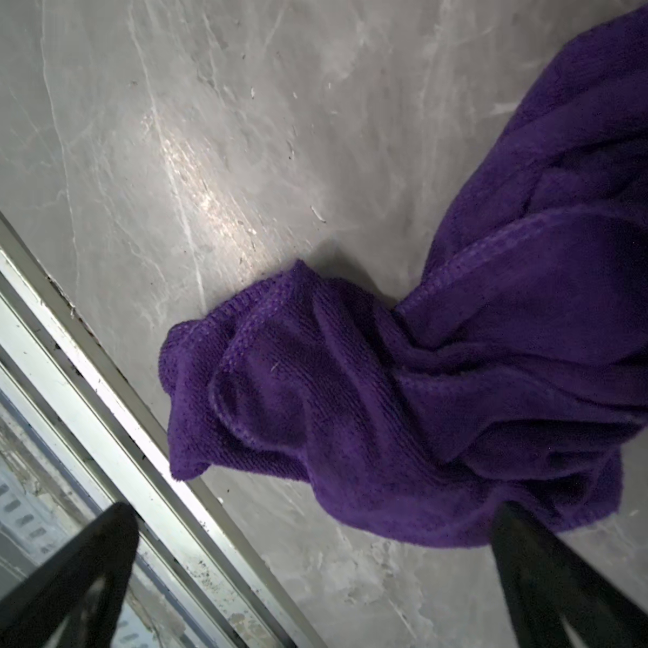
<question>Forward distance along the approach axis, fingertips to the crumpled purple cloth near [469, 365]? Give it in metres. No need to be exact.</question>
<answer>Roughly 0.04 metres</answer>
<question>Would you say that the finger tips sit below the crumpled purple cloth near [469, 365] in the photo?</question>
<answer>Yes</answer>
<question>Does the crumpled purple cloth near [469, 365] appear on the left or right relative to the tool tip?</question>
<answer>Right</answer>
